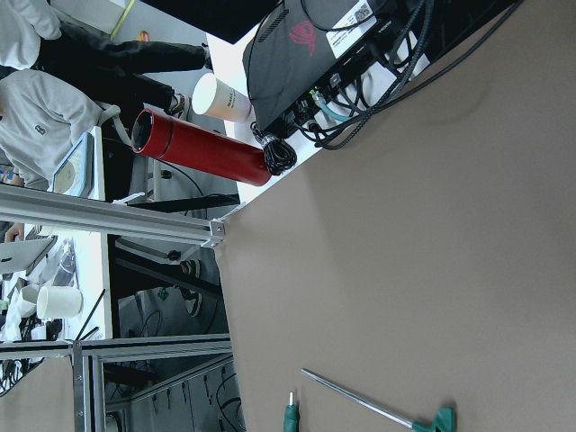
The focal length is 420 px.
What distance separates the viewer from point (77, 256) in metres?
1.24

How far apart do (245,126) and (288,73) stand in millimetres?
157

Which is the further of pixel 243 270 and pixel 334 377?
pixel 243 270

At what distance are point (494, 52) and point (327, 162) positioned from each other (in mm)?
213

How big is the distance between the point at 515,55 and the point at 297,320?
1.206 feet

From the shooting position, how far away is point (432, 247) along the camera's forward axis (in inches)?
16.29

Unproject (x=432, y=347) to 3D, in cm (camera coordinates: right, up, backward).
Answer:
(13.7, -12.4, -40.0)

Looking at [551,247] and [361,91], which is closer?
[551,247]

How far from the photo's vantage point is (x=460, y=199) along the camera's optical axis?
0.40 m

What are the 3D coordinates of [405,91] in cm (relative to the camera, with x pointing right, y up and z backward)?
(12.6, 13.8, -45.3)

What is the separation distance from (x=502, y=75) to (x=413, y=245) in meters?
0.18

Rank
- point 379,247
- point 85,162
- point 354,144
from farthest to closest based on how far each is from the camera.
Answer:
point 85,162 → point 354,144 → point 379,247

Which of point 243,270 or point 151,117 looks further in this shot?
point 243,270

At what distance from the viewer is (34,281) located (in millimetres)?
1451

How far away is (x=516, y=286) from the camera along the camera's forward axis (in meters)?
0.36

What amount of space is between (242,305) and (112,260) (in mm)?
682

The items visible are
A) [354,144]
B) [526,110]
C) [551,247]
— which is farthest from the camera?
[354,144]

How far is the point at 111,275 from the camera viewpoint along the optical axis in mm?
1105

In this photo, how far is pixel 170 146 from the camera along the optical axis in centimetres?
56.8

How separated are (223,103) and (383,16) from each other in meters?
0.31

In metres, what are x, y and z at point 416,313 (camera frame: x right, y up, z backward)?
(0.127, -0.095, -0.416)

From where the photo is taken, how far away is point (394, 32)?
20.71 inches

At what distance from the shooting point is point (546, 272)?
34.4cm
